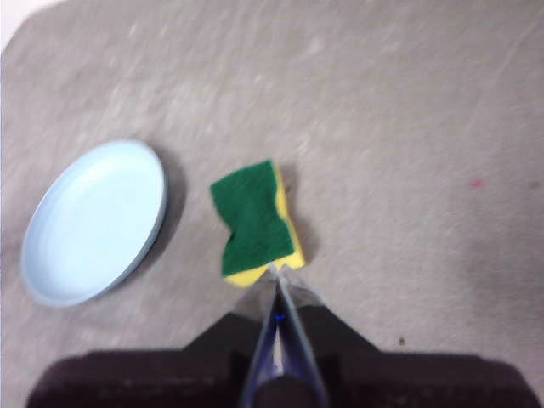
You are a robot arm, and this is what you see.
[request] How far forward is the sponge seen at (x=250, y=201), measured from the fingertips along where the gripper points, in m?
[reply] Around 0.210 meters.
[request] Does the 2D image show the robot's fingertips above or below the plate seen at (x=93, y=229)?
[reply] Below.
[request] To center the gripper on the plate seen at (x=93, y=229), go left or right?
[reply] Left.
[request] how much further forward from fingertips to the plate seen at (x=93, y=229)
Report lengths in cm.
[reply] Around 30.5 centimeters.
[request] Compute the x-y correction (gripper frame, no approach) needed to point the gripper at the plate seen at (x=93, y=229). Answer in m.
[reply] Left by 0.216 meters / down by 0.120 meters.
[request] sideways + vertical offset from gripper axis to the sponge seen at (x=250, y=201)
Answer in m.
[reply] Left by 0.025 meters / down by 0.049 meters.
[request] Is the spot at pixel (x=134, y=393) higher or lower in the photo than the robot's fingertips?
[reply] Lower.
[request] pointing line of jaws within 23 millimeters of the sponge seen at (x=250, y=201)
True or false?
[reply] False.
